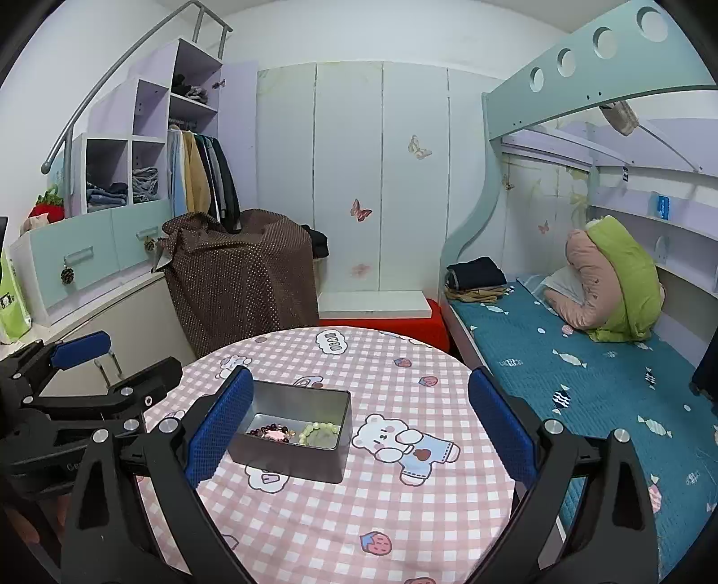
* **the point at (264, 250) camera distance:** 926mm
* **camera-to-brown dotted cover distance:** 903mm
